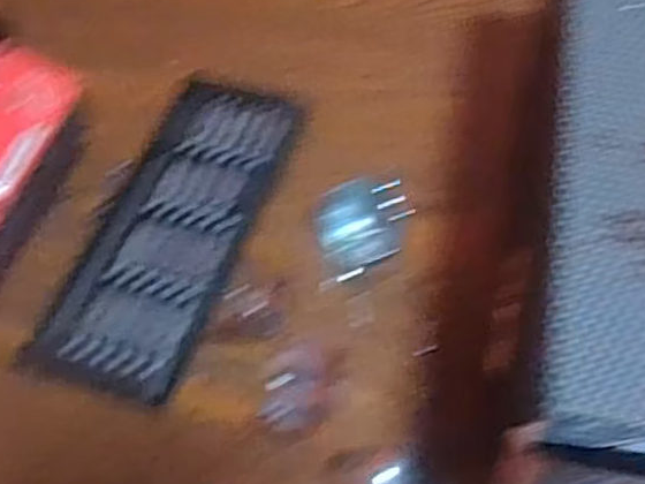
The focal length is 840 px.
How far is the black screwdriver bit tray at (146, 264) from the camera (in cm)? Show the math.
Endpoints: (242, 85), (88, 389)
Physical size ≈ 14.6 cm
Size in pixels = √((242 − 88)² + (389 − 85)²) = 341 px
Depth = focal length × physical size / size in pixels = 840 × 14.6 / 341 = 36.0 cm
